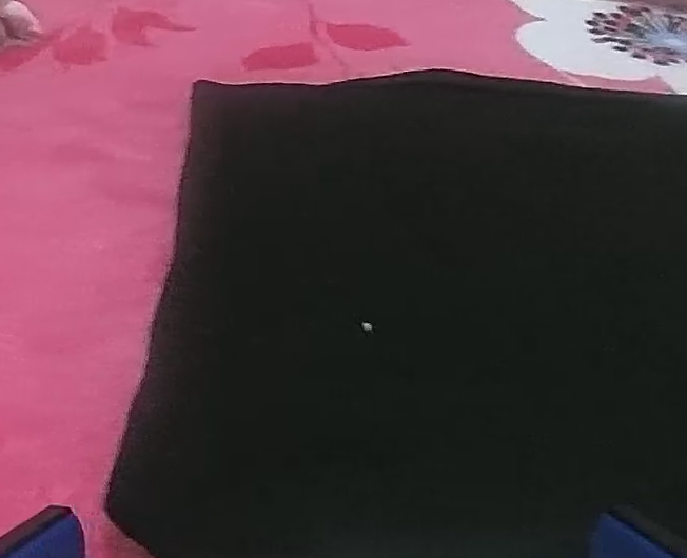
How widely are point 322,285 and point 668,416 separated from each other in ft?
0.37

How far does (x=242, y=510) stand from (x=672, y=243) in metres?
0.20

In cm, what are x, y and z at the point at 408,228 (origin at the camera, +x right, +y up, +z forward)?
(2.3, 1.8, 28.3)

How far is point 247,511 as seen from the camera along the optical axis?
17.8 centimetres

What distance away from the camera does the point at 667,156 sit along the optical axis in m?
0.34

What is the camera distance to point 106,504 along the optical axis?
0.579 ft

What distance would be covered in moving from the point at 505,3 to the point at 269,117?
278mm

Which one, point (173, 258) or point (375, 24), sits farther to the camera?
point (375, 24)

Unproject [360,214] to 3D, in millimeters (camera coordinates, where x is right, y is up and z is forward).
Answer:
(6, 24, 289)

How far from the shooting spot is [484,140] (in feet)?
1.13

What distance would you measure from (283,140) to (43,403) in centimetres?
16.9

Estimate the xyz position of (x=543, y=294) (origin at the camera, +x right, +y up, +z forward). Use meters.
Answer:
(0.066, -0.005, 0.254)

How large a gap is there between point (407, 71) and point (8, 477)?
33.0cm

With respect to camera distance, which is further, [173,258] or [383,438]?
[173,258]

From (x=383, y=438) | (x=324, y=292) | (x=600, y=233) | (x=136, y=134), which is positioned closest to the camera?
(x=383, y=438)

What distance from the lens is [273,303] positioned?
0.795 ft

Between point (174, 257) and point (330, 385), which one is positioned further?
point (174, 257)

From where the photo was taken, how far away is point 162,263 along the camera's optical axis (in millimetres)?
268

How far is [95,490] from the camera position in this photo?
0.19 m

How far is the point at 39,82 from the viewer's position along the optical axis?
0.42 m

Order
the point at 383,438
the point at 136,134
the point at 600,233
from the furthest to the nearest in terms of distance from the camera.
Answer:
the point at 136,134 → the point at 600,233 → the point at 383,438

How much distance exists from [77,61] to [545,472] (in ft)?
1.23

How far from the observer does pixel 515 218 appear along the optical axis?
29.1cm
